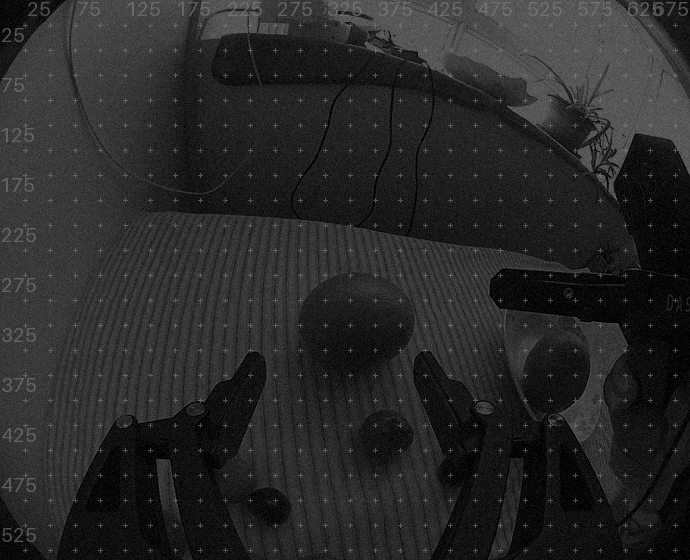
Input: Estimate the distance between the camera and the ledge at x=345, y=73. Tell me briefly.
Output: Approximately 27.0 cm.
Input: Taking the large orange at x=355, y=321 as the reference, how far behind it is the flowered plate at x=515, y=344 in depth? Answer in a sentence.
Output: It's 6.1 cm farther away.
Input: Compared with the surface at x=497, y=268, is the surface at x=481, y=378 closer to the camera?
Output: yes
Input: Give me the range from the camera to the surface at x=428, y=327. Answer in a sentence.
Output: It's about 22.0 cm away.
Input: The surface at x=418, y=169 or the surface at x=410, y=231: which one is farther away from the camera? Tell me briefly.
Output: Looks like the surface at x=410, y=231.
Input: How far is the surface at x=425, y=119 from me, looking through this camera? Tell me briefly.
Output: Estimated at 32.2 cm.
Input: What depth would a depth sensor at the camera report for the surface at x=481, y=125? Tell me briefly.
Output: Approximately 33.1 cm.
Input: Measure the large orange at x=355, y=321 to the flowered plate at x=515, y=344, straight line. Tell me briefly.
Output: Around 17.7 cm.
